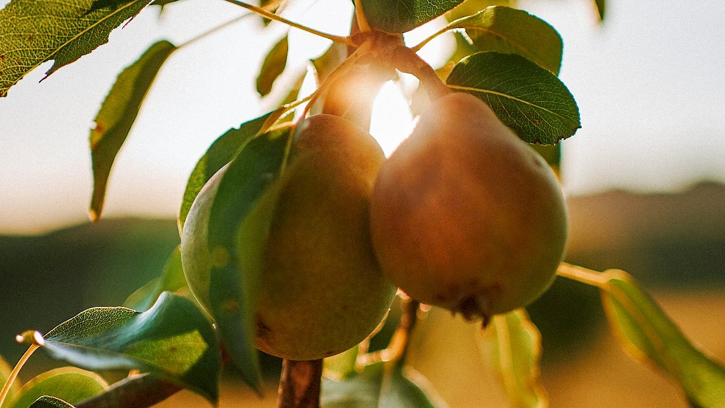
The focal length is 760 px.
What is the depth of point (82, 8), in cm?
28.1
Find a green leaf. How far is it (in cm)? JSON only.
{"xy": [242, 244], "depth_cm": 21.3}
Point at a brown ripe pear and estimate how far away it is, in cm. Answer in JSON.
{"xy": [314, 246], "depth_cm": 24.1}
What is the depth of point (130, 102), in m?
0.336
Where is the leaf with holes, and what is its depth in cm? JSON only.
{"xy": [144, 342], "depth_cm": 24.6}
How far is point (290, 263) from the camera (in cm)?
23.9
